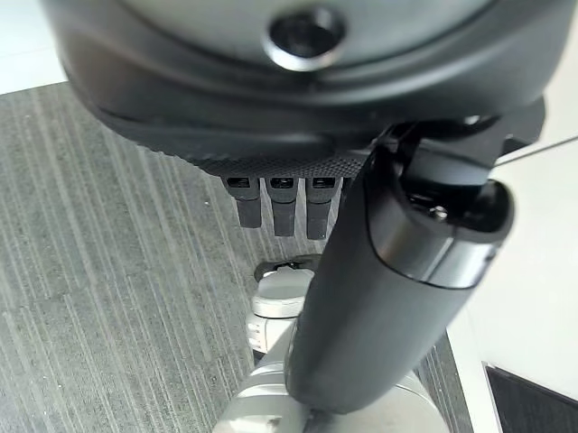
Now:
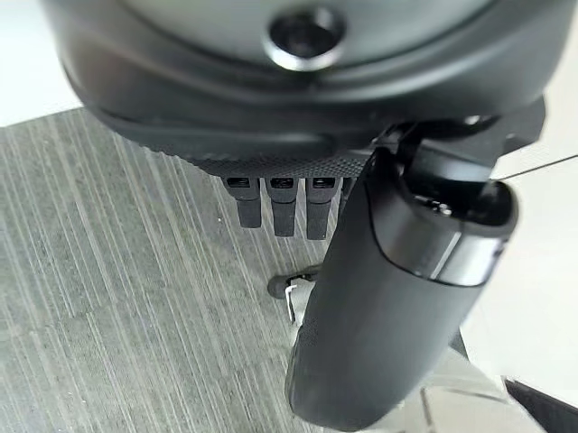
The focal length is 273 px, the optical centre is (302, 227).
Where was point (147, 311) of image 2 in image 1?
[128, 294]
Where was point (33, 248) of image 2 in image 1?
[9, 226]
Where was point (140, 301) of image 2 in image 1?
[121, 284]
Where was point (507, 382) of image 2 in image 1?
[488, 368]
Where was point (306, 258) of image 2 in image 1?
[294, 245]
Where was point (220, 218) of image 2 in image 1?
[207, 202]
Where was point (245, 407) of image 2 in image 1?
[228, 393]
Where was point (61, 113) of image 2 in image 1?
[45, 86]
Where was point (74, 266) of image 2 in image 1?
[52, 246]
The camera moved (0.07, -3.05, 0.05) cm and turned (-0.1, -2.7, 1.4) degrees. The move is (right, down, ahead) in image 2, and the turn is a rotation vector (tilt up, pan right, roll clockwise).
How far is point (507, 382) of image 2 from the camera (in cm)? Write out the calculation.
Match in image 1: (488, 368)
Lens distortion: small
With the camera's turn undone = (488, 368) rotated by (0.1, 2.7, -1.4) degrees = (511, 367)
Disparity in y = 367 - 382 = -15 px
Pixels from centre = 367 - 227 = 140 px
Depth = (focal length * move down - pixels from centre * move ahead) / disparity = (273 * (-3.05) - 140 * 0.05) / (-15) = (-832.65 - 7) / (-15) = -839.65 / (-15) = 56.0 cm
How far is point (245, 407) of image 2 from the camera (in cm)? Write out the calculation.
Match in image 1: (228, 393)
Lens distortion: small
With the camera's turn undone = (228, 393) rotated by (0.1, 2.7, -1.4) degrees = (246, 392)
Disparity in y = 392 - 407 = -15 px
Pixels from centre = 392 - 227 = 165 px
Depth = (focal length * move down - pixels from centre * move ahead) / disparity = (273 * (-3.05) - 165 * 0.05) / (-15) = (-832.65 - 8.25) / (-15) = -840.9 / (-15) = 56.1 cm
